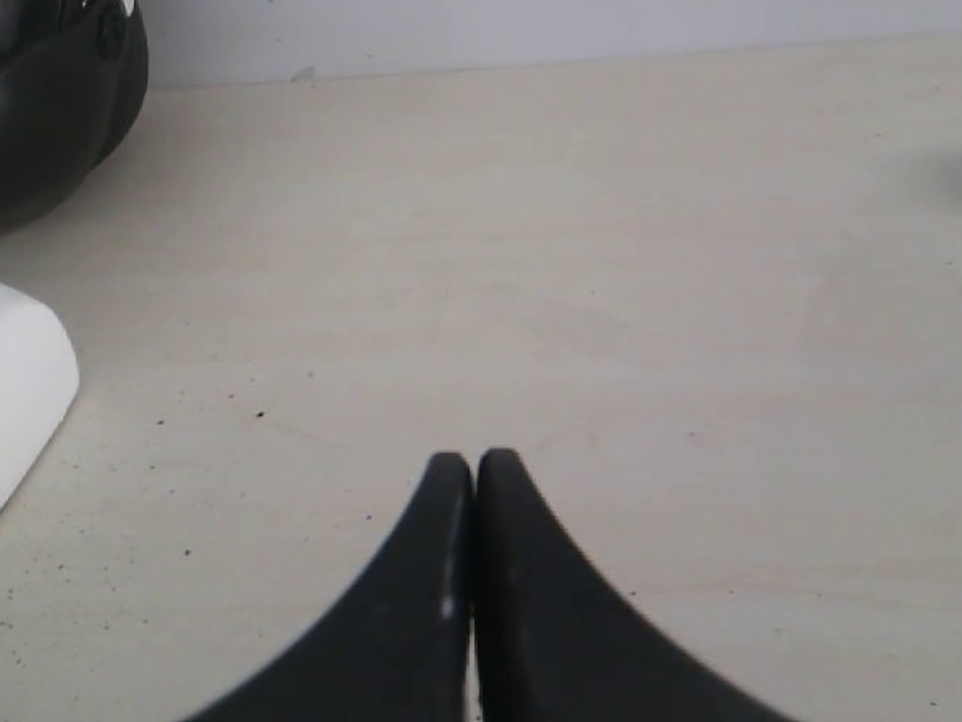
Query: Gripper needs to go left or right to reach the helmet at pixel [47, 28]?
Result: left
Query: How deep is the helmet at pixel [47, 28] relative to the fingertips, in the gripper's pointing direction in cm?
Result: 37.3 cm
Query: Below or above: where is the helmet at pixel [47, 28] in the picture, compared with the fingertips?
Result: above
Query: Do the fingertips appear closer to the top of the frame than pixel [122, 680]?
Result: yes
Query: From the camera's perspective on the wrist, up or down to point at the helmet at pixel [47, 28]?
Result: up
